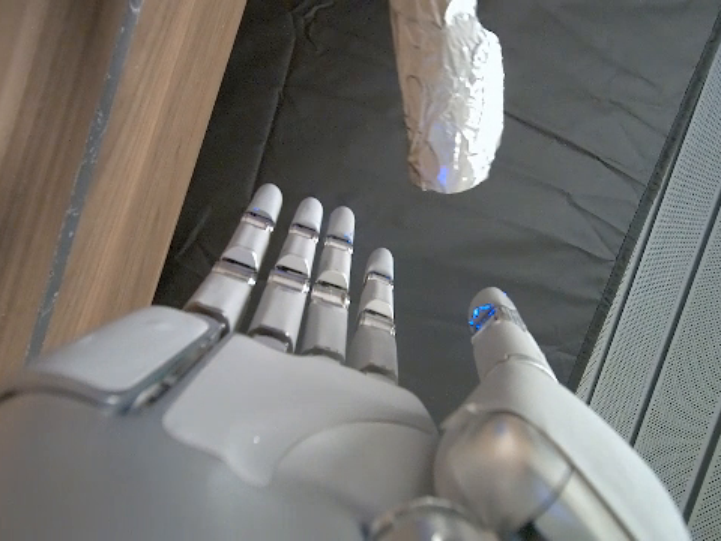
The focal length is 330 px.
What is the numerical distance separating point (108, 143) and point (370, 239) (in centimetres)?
38.2

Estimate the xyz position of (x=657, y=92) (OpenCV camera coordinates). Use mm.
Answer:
(590, -326, 684)

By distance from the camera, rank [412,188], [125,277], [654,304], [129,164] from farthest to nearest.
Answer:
[654,304]
[412,188]
[125,277]
[129,164]

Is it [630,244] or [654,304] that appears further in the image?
[654,304]

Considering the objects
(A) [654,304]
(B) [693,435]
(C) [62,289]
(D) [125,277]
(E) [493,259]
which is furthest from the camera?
(A) [654,304]

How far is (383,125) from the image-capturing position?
56.4 cm

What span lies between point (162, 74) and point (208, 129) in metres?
0.208

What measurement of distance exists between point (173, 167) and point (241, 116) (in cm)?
15.9

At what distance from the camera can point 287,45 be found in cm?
53.8

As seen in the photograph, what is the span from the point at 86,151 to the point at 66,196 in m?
0.033

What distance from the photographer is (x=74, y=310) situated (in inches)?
11.29

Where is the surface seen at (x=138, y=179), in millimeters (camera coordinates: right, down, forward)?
(-222, -84, 335)

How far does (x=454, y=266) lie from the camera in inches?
24.63

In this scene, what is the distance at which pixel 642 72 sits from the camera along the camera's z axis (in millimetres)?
669

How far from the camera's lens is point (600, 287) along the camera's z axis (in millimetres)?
724

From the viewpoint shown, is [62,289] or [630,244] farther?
[630,244]

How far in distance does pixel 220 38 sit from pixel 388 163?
11.24 inches

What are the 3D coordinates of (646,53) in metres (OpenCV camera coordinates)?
(0.552, -0.386, 0.666)

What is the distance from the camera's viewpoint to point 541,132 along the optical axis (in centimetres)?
63.4

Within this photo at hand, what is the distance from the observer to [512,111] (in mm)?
615

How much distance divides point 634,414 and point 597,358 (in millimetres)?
267

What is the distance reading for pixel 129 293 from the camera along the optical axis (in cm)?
39.8

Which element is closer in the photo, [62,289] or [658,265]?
[62,289]
